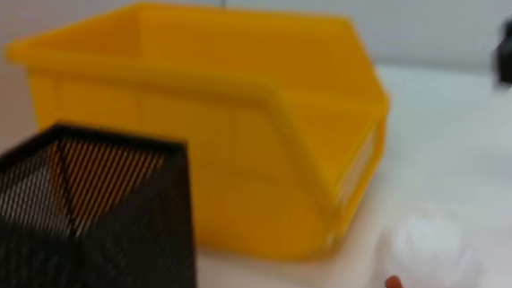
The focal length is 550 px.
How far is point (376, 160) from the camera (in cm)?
38.3
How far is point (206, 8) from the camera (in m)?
0.435
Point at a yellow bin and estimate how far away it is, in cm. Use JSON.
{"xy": [255, 141], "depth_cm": 29.9}
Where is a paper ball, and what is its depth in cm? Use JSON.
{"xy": [429, 257], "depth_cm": 28.7}
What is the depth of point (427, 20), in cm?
65.6
